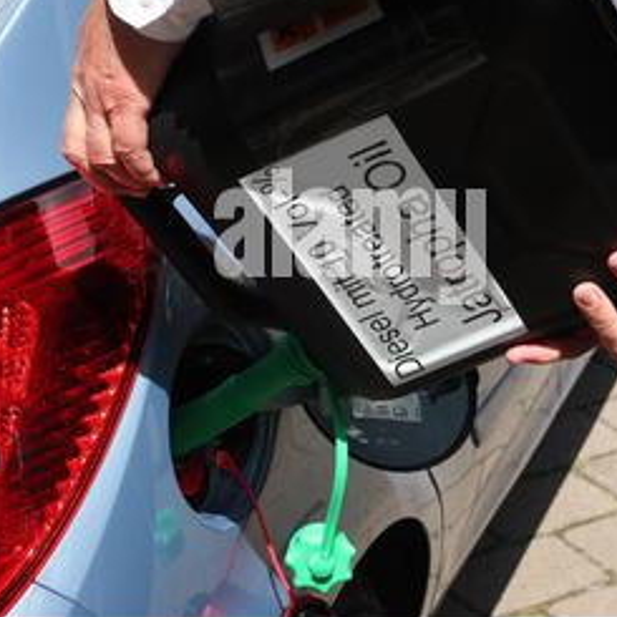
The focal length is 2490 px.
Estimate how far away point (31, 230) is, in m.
1.622
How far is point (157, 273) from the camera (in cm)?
168.5
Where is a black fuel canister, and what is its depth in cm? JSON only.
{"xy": [424, 169], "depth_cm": 154.6}
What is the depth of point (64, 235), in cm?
164.1
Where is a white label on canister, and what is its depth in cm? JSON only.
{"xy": [381, 255], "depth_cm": 159.0}
